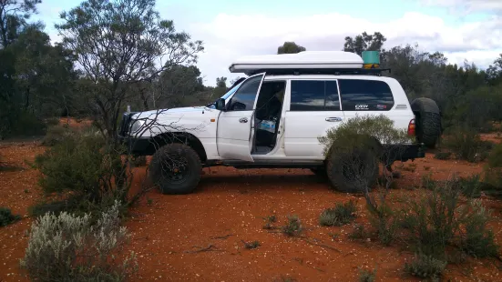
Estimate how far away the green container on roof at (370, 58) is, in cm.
862.5
